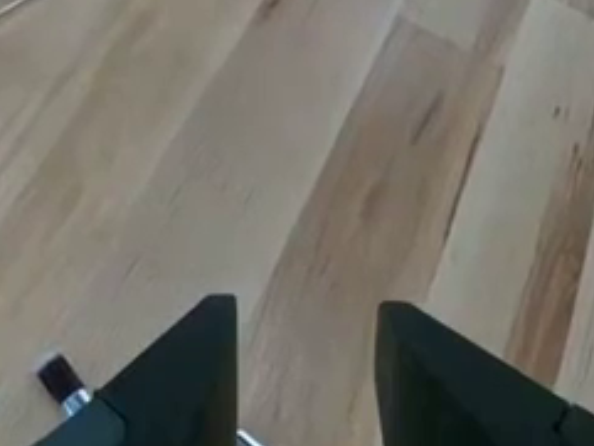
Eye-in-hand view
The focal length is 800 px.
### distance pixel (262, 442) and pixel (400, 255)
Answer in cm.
Approx. 7.1 cm.

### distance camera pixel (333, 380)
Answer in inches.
Approx. 8.5 in.

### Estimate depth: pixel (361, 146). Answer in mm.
Approx. 256 mm.

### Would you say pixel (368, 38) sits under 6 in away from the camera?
Nope.

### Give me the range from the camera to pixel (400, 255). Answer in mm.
Approx. 240 mm.

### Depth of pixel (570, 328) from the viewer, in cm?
Approx. 24.5 cm.

